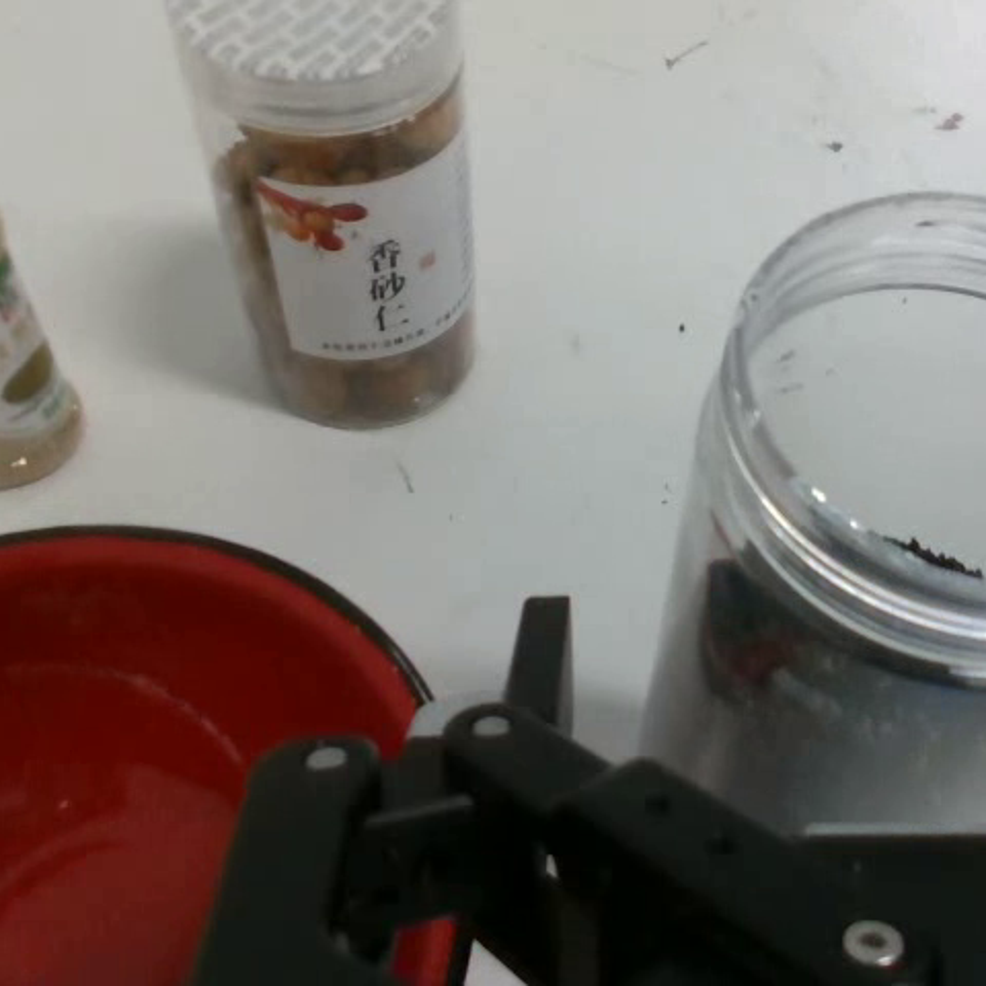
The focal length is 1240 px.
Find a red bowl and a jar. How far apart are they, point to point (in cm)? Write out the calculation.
Red bowl: pixel (159, 656), depth ≈ 26.6 cm
Jar: pixel (327, 101), depth ≈ 26.3 cm
Offset in the image plane ≈ 12.3 cm
Depth offset = 26.6 − 26.3 = 0.3 cm
Distance = √(offset in the image plane² + depth offset²) = √(12.3² + 0.3²) = 12.3 cm
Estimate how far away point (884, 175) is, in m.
0.433
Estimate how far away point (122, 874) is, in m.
0.270
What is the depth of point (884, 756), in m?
0.164
